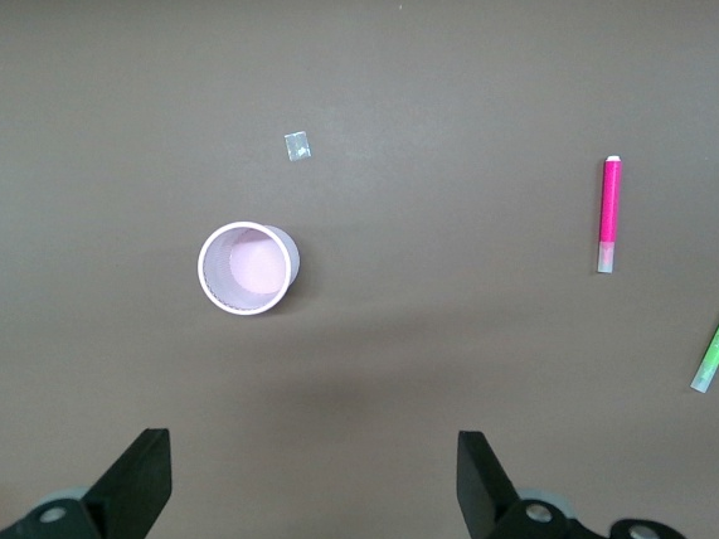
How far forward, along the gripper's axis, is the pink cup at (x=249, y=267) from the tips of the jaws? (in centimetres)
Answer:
About 38.7 centimetres along the axis.
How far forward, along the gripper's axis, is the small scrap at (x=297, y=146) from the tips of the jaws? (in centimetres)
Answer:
About 39.4 centimetres along the axis.
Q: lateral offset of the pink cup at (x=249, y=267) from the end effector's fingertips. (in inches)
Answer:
I'd say 3.9 inches to the left.
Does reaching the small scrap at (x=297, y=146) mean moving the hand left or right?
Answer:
Going by the photo, left.
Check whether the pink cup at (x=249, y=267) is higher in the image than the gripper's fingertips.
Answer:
Yes.
